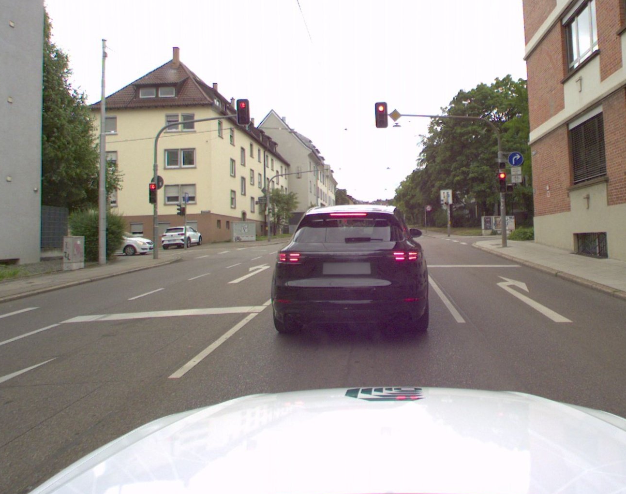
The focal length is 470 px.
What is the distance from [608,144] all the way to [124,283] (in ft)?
45.3

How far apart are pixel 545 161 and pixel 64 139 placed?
19.5 meters

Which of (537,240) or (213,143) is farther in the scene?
(213,143)

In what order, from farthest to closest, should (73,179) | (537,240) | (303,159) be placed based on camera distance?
(303,159) → (73,179) → (537,240)

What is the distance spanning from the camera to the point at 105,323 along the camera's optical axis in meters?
7.98

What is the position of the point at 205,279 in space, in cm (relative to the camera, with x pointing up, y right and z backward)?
(-79, -267, -1275)

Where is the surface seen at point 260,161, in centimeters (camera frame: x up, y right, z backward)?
(964, -566, -5356)

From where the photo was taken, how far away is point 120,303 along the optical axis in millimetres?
9797

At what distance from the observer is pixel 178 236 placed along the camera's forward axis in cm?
3434

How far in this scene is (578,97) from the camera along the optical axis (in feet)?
44.7

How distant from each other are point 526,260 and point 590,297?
5.52 m

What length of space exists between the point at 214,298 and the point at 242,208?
3792cm

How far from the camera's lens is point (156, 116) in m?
39.4

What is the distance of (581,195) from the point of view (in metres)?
13.9

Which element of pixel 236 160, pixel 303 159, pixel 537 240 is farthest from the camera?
pixel 303 159

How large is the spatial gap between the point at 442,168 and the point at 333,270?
40.0 meters

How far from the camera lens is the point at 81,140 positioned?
69.1 feet

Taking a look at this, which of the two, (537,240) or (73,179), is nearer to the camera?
(537,240)

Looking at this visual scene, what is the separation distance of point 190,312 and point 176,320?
55 centimetres

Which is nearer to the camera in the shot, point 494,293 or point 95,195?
point 494,293

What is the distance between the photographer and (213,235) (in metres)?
39.3

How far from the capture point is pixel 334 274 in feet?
17.8

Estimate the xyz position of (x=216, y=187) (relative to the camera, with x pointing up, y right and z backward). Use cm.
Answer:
(500, -765, -4009)
